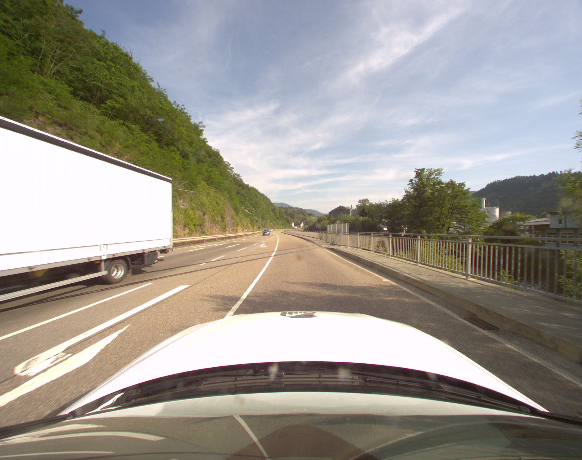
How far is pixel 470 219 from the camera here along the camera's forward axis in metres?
45.4

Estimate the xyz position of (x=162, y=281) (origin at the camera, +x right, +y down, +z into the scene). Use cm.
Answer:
(-418, 165, 684)

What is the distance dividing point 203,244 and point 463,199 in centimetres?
4946

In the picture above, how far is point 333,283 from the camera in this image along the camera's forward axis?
6370 millimetres

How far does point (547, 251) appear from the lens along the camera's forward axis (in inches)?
164

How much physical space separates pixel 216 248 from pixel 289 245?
6.61 m

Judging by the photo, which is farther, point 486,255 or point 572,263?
point 486,255

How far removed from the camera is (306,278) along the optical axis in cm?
696

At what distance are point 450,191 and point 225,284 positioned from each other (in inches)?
2082

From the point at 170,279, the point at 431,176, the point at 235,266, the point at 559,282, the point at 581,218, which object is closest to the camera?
the point at 581,218

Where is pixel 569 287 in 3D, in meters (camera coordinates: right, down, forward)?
(4.75, 1.01, 3.78)

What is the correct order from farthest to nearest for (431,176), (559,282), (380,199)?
(380,199)
(431,176)
(559,282)

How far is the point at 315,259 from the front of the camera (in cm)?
1146

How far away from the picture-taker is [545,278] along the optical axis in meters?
4.15

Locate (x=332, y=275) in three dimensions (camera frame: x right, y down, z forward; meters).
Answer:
(1.26, 1.56, 7.37)

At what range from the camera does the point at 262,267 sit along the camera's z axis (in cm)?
928

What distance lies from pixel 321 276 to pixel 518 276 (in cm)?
470

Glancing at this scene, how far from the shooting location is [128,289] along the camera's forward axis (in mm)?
6053

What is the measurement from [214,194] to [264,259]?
45.5m

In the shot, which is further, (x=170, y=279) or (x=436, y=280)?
(x=170, y=279)

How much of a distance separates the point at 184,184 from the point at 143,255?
34.0 metres

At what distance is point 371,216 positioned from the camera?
6683cm

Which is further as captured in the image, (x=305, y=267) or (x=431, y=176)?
(x=431, y=176)
